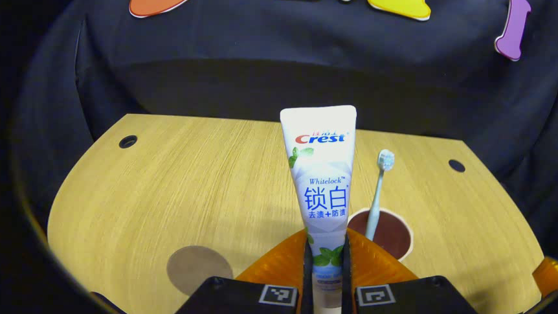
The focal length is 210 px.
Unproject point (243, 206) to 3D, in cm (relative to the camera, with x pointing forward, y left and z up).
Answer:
(32.1, 6.0, -8.9)

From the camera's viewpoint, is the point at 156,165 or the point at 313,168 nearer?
the point at 313,168

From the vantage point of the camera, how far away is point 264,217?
1.007ft

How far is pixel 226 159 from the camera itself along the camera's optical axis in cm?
41.4

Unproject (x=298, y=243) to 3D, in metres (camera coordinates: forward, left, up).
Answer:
(0.123, -0.009, -0.063)

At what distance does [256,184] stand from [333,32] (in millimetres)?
379

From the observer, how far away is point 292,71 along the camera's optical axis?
426mm

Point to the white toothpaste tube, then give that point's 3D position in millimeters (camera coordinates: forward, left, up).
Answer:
[320, 169], at (97, -19, -7)

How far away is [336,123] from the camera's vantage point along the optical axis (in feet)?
0.29

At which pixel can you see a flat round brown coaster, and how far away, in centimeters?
[198,266], 23.1 centimeters

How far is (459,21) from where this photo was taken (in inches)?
9.57

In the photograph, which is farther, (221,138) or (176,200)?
(221,138)

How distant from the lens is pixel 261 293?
0.223 ft

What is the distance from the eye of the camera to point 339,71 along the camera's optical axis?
411 mm

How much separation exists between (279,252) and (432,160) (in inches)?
18.80

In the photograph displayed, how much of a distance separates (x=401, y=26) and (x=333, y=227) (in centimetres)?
47.9

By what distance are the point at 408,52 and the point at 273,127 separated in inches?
15.33

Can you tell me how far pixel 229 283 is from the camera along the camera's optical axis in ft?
0.25
